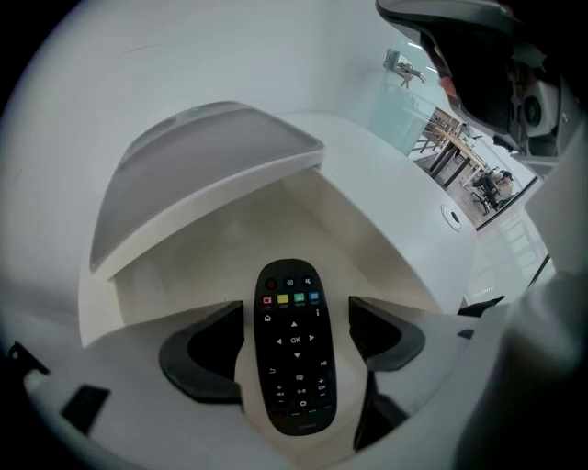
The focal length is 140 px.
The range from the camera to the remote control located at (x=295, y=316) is 0.093 metres.
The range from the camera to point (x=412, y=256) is 0.139 metres.
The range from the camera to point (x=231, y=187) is 0.076 metres.
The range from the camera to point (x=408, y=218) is 0.168 metres.
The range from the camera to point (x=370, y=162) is 0.232 metres.
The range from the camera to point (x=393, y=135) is 0.653 metres.
